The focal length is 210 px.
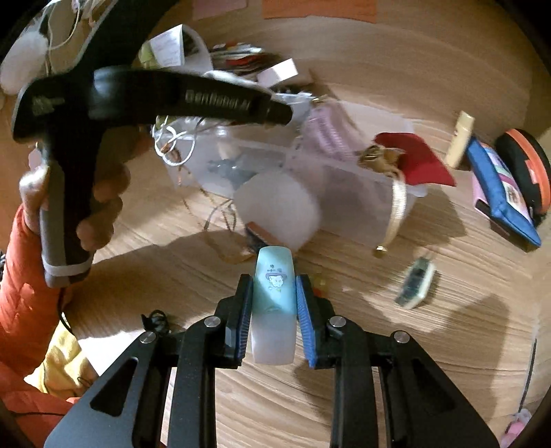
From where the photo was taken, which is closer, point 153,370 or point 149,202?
point 153,370

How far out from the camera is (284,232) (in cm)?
14.4

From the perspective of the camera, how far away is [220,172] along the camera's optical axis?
0.194m

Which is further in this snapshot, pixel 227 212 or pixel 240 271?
pixel 227 212

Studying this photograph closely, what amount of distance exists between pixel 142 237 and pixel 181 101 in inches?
7.07

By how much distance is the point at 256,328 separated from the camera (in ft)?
0.339

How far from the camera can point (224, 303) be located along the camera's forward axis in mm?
93

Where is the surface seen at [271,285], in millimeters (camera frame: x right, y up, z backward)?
(0, -31, -114)

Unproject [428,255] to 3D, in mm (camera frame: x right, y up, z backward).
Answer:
(147, -25, -158)

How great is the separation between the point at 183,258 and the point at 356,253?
0.493 feet

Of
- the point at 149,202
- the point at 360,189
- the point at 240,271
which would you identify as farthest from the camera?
the point at 149,202

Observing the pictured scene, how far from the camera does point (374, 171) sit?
121 millimetres

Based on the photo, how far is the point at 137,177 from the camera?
27.9 cm

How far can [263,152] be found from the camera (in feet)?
0.491

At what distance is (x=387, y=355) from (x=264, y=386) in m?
0.086

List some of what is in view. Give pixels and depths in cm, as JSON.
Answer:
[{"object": "bin", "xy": [344, 186], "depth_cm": 13.7}]

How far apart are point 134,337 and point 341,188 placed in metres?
0.196

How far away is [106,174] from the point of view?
0.084 m
